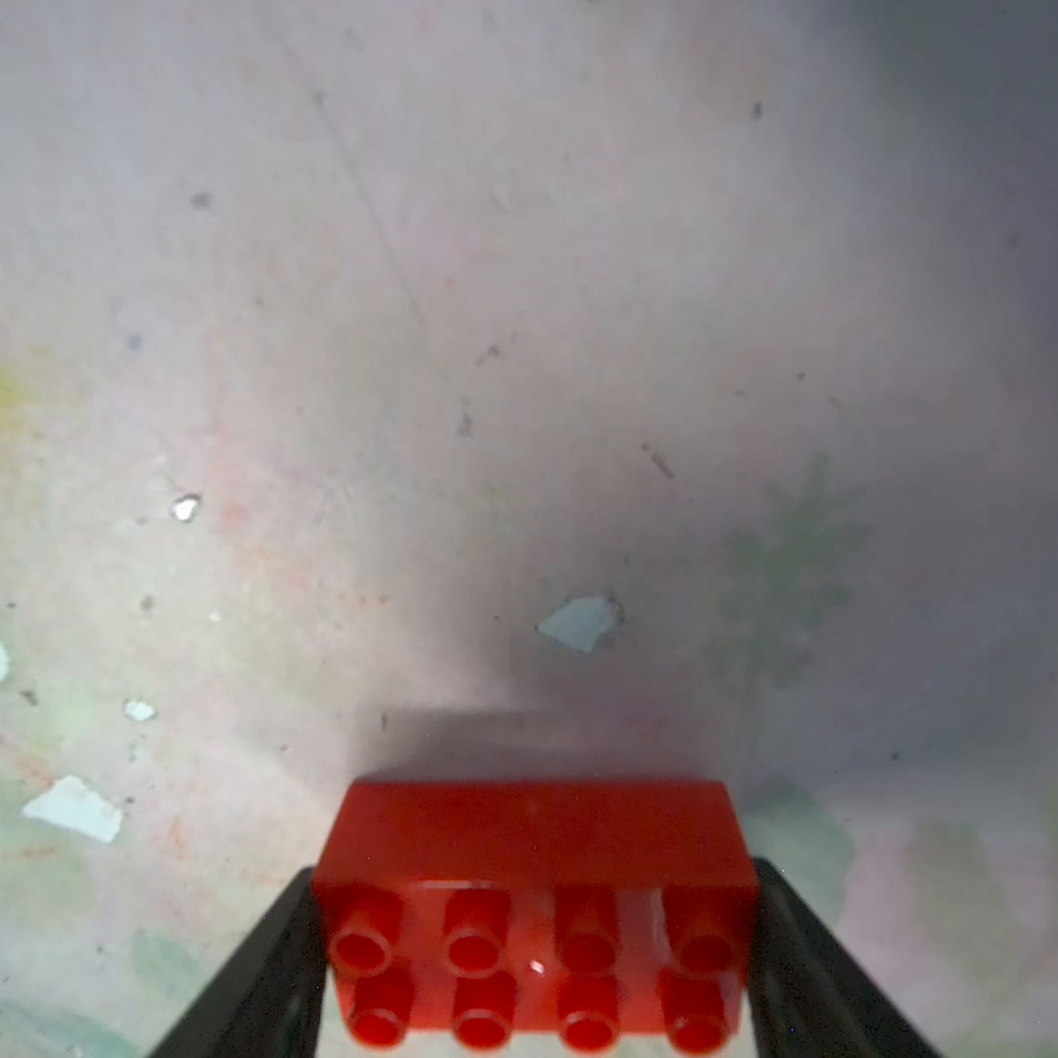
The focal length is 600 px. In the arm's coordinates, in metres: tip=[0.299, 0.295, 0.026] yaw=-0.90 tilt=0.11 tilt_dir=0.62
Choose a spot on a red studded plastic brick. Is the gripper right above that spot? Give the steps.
Red studded plastic brick: pixel (518, 905)
Going straight down, the gripper lands at: (521, 888)
Offset right in the picture ~ -0.001 m
Offset up in the picture ~ 0.006 m (measured parallel to the ground, though from here the point appears below the landing spot)
Picture right, in the arm's axes = (cos(yaw), sin(yaw)) = (cos(-0.90), sin(-0.90)) = (0.622, -0.783)
Picture up, in the arm's axes = (-sin(yaw), cos(yaw)) = (0.783, 0.622)
Move = offset right * picture right + offset up * picture up = -0.001 * (0.622, -0.783) + 0.006 * (0.783, 0.622) = (0.004, 0.005) m
New position = tip + move = (0.299, 0.295) + (0.004, 0.005) = (0.303, 0.300) m
Distance to move = sqrt(0.004**2 + 0.005**2) = 0.006 m
Lined up (within 0.02 m)? 0.006 < 0.02, so yes
